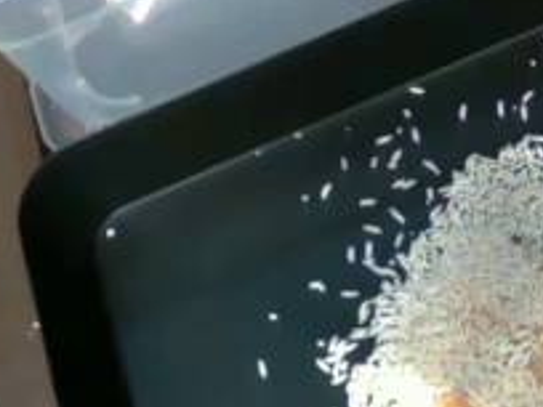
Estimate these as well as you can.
### Camera-to-point (541, 22) range?
A: 13.0 in B: 6.2 in
A

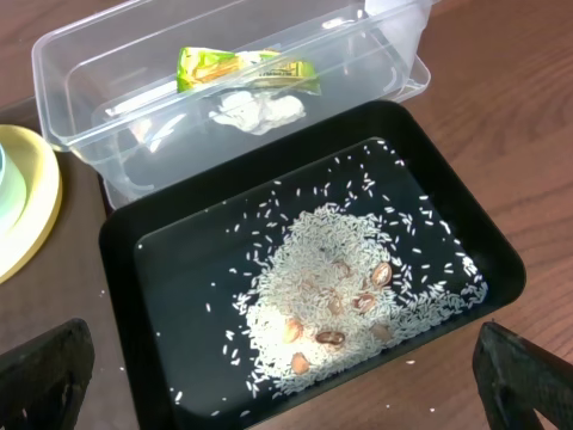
### Camera-to-point (426, 84) range?
A: 27.6 in B: 14.4 in
B

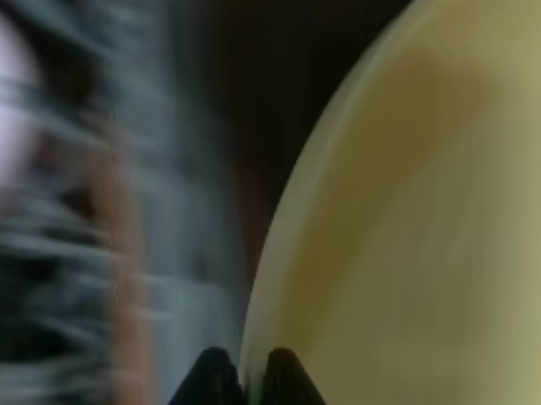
### Camera-to-point (293, 128) range?
A: 5.7 in B: 11.7 in
B

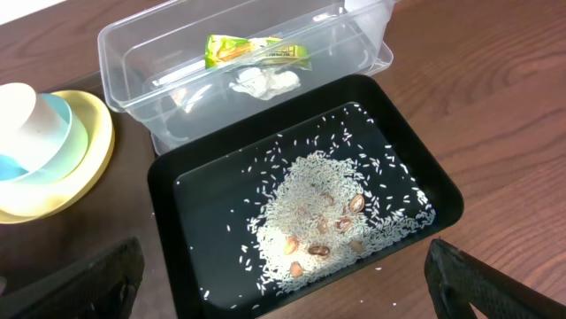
### Camera-to-point (176, 160) range?
A: 2.7 in B: 4.5 in C: 7.6 in D: 12.6 in
D

